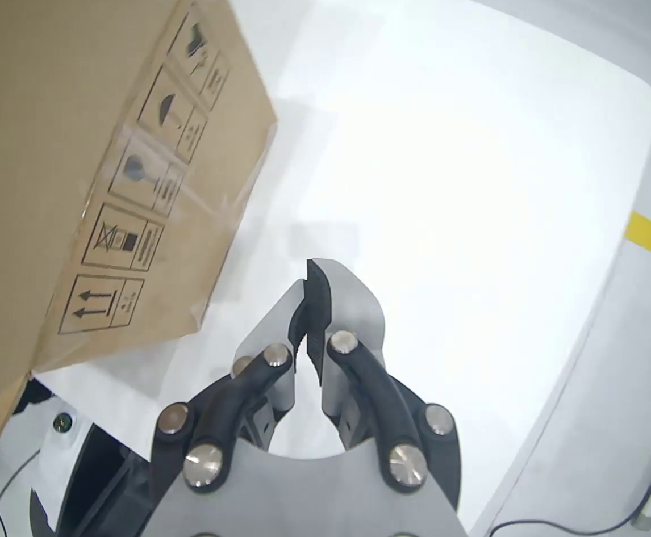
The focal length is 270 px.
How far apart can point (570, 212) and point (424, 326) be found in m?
0.178

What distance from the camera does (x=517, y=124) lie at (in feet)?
0.844

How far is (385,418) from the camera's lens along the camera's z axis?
66mm

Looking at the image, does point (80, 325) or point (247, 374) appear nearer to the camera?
point (247, 374)

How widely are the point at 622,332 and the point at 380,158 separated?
1.014m

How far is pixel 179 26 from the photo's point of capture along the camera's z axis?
130 millimetres

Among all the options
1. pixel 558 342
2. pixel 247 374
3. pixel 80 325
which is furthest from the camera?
pixel 558 342

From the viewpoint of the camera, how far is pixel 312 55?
283mm

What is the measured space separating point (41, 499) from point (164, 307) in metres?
0.910

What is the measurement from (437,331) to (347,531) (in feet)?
0.750

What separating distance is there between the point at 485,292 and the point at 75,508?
1013 millimetres

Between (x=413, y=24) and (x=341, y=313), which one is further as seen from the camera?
(x=413, y=24)

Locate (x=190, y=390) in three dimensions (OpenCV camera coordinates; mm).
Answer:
(-142, 131, 285)

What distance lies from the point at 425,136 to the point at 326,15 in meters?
0.177

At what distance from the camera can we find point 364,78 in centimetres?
27.6

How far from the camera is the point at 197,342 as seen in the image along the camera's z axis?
286mm

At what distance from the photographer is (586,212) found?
0.820ft

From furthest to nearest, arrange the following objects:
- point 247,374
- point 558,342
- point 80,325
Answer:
point 558,342 → point 80,325 → point 247,374

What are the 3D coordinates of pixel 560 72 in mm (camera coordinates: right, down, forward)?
(236, -195, 253)

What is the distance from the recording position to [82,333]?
0.479 feet

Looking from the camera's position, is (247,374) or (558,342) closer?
(247,374)

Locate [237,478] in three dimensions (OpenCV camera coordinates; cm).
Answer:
(-2.0, 4.7, 6.0)

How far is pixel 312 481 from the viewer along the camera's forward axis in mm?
60
